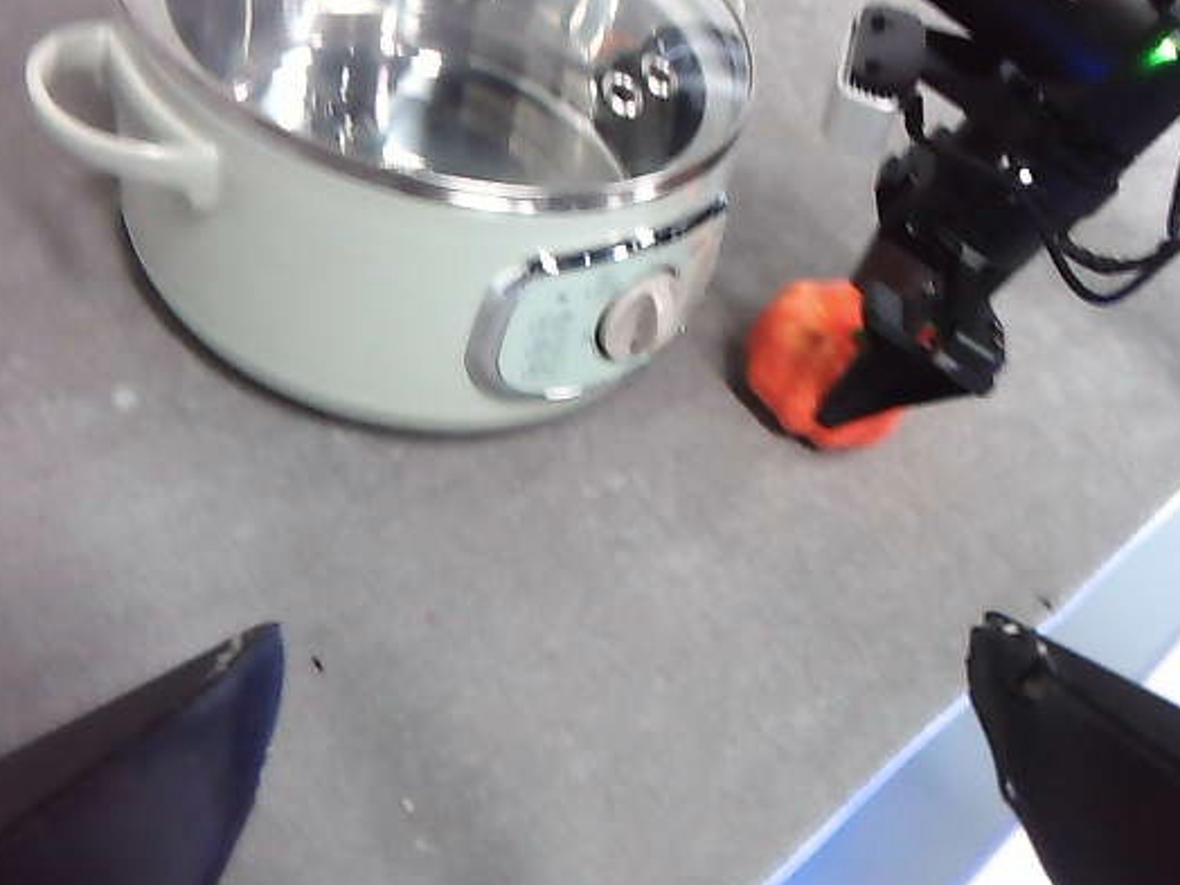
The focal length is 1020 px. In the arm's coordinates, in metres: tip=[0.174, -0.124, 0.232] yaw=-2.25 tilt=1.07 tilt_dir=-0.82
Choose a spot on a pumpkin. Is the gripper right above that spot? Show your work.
Pumpkin: at (807, 354)
Going straight down, the gripper lands: below the image
Error right in the image ≈ 0.130 m
Error up in the image ≈ 0.263 m
Image right, in the arm's axes = (cos(yaw), sin(yaw)) = (cos(-2.25), sin(-2.25)) = (-0.628, -0.778)
Image up, in the arm's axes = (-sin(yaw), cos(yaw)) = (0.778, -0.628)
Move = error right × image right + error up × image up = 0.130 × (-0.628, -0.778) + 0.263 × (0.778, -0.628) = (0.123, -0.266) m
New position = tip + move = (0.174, -0.124) + (0.123, -0.266) = (0.297, -0.390) m
Length of the move = √(0.123² + (-0.266)²) = 0.293 m
Lined up (within 0.02 m)? 0.293 ≥ 0.02, so no
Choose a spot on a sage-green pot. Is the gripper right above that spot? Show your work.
Sage-green pot: at (320, 287)
Going straight down, the gripper lands: below the image
Error right in the image ≈ -0.074 m
Error up in the image ≈ 0.205 m
Image right, in the arm's axes = (cos(yaw), sin(yaw)) = (cos(-2.25), sin(-2.25)) = (-0.628, -0.778)
Image up, in the arm's axes = (-sin(yaw), cos(yaw)) = (0.778, -0.628)
Move = error right × image right + error up × image up = -0.074 × (-0.628, -0.778) + 0.205 × (0.778, -0.628) = (0.206, -0.071) m
New position = tip + move = (0.174, -0.124) + (0.206, -0.071) = (0.380, -0.195) m
Length of the move = √(0.206² + (-0.071)²) = 0.218 m
Lined up (within 0.02 m)? 0.218 ≥ 0.02, so no
